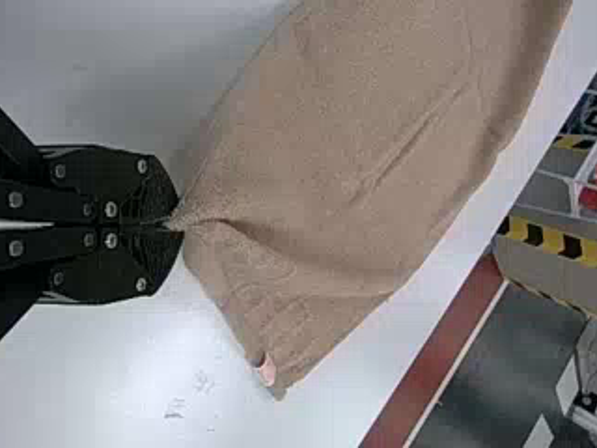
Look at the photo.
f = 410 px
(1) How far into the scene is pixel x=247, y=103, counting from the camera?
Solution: 29.4 cm
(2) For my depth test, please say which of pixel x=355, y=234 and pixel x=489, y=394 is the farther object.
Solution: Pixel x=489, y=394
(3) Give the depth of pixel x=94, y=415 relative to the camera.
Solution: 29.3 cm
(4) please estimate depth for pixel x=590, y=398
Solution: 713.3 cm
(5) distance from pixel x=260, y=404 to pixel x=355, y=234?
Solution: 19.1 cm
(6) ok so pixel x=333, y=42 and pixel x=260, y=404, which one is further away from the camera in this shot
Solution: Pixel x=260, y=404
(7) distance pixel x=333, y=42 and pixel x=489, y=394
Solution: 405.2 cm
